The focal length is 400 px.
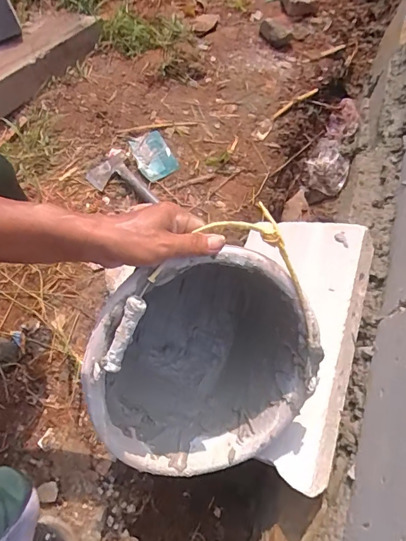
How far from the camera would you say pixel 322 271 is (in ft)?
2.121

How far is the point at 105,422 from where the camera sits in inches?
18.00

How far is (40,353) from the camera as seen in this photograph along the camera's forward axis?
62.9 cm

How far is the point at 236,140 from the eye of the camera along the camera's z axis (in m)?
0.853

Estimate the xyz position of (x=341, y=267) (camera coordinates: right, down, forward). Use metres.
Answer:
(0.209, -0.007, 0.635)

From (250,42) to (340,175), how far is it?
1.396 ft

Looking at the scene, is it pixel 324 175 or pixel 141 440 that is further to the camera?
pixel 324 175

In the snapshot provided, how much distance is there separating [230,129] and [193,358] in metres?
0.518

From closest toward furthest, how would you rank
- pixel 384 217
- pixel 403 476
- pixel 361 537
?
pixel 403 476 < pixel 361 537 < pixel 384 217

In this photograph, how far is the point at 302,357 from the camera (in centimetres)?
47.9

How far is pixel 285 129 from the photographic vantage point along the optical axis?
89.0 centimetres

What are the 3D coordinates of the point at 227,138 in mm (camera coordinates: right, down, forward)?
(52, -288, 853)

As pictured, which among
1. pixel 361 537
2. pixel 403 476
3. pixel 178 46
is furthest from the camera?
pixel 178 46

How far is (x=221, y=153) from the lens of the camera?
82.3 centimetres

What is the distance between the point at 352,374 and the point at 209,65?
0.774 metres

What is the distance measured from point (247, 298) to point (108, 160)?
422mm

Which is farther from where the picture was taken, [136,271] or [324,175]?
[324,175]

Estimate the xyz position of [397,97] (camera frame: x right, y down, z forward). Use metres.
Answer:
(0.430, -0.387, 0.891)

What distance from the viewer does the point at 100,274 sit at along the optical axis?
0.705 metres

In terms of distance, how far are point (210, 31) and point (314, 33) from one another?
0.278 m

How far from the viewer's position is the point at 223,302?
62.8 centimetres

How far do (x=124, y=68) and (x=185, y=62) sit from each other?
0.555 feet

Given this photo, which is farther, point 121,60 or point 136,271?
point 121,60
